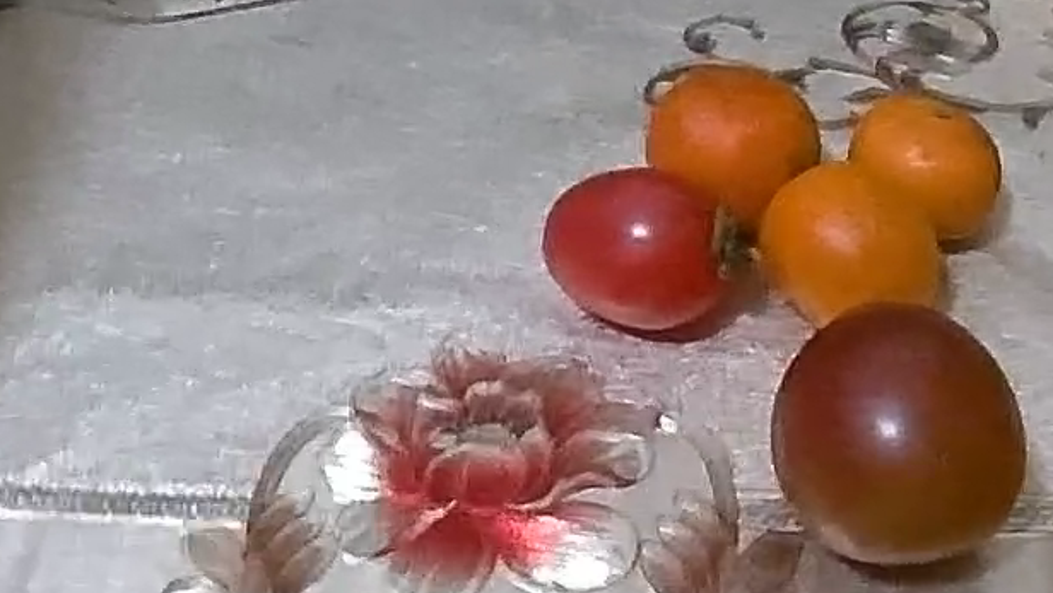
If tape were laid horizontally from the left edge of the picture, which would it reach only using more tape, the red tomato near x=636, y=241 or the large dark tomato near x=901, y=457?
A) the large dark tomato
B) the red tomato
A

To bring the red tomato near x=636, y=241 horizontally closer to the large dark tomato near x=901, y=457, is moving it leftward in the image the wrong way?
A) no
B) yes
B

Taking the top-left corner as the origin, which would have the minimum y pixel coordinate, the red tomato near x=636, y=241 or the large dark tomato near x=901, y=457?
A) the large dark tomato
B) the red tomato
B

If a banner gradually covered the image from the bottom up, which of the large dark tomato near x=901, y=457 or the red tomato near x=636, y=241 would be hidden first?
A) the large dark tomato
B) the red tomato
A

